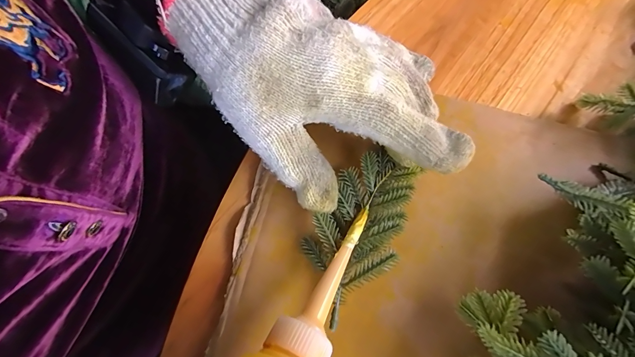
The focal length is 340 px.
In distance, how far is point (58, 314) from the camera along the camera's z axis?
0.201 meters

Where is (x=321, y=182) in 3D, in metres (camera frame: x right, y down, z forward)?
(0.002, 0.002, 0.194)

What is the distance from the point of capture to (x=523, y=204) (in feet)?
0.725

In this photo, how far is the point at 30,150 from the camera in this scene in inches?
6.57

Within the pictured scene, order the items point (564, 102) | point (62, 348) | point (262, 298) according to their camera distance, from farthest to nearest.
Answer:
point (564, 102)
point (62, 348)
point (262, 298)

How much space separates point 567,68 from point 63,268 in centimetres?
38.3

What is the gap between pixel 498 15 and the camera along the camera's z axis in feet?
0.932

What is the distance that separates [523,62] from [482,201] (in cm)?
13.2

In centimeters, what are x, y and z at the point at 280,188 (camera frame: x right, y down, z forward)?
(-2.4, 0.7, 21.5)

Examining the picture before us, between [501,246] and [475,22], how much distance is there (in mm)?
188

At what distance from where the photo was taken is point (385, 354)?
18.6cm

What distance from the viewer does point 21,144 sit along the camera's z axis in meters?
0.157

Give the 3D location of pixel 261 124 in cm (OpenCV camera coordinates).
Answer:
(-3.0, -2.9, 18.1)

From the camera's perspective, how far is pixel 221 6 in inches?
7.04

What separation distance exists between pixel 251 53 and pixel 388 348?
175 millimetres

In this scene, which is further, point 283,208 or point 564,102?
point 564,102

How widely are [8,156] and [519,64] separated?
0.332 metres

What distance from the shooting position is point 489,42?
273 millimetres

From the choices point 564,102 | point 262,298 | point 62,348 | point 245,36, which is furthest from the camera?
point 564,102

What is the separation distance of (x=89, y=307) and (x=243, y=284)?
0.116m

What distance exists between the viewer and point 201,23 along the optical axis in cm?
17.7

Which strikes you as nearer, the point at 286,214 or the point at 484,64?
the point at 286,214
